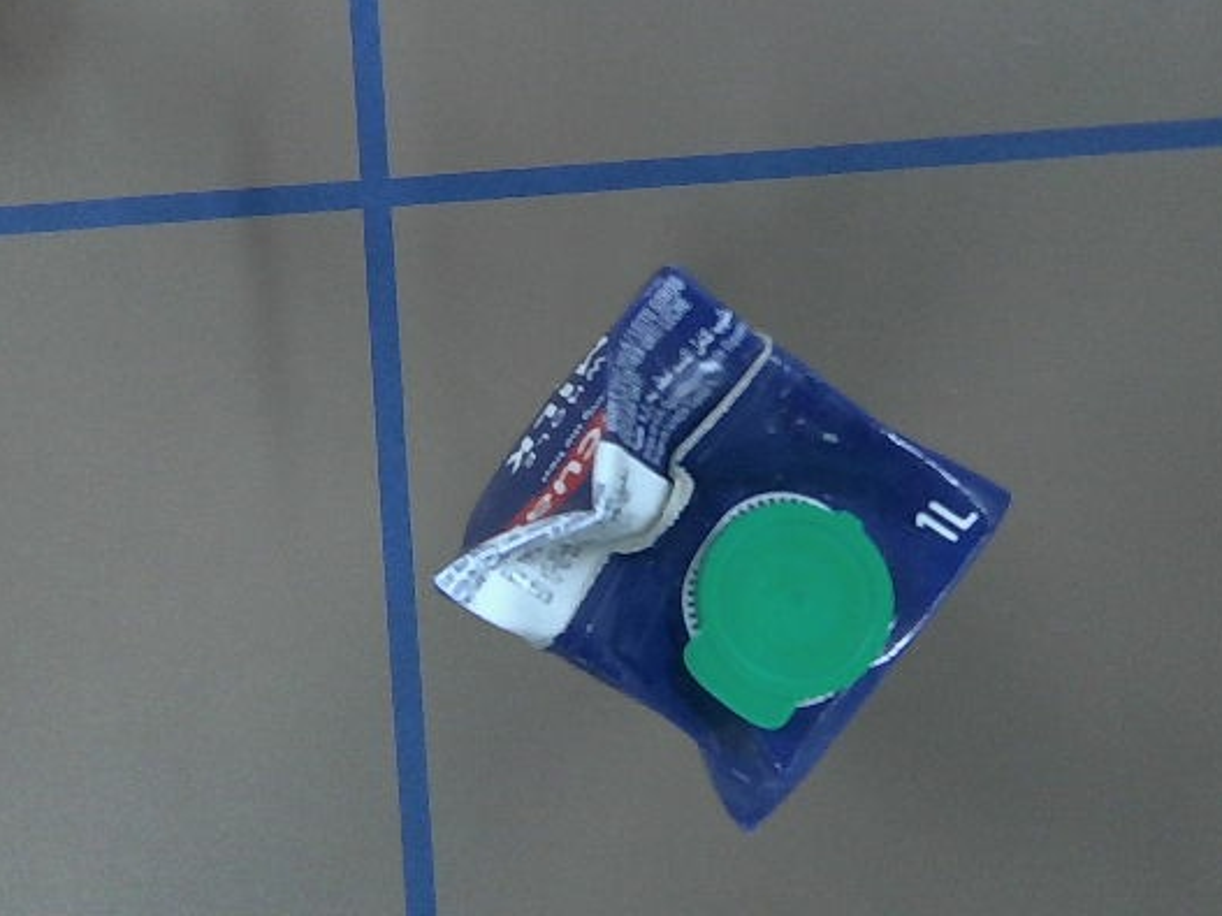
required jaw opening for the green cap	3 cm
